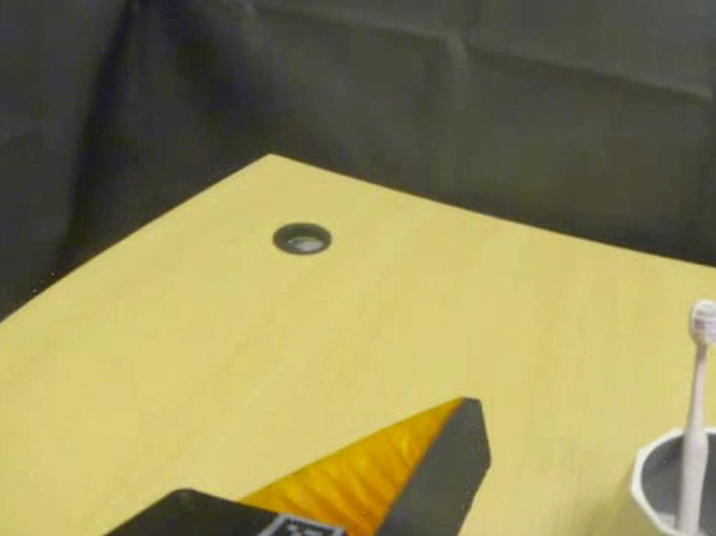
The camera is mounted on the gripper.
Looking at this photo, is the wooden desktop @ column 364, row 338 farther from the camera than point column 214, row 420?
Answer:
yes
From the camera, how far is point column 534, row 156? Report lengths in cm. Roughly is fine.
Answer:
62 cm
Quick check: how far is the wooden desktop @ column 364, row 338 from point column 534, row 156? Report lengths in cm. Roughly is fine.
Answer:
35 cm
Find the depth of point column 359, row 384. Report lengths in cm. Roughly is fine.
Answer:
40 cm
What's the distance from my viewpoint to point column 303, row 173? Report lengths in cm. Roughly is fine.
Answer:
70 cm
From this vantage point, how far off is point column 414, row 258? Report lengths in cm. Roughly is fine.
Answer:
54 cm
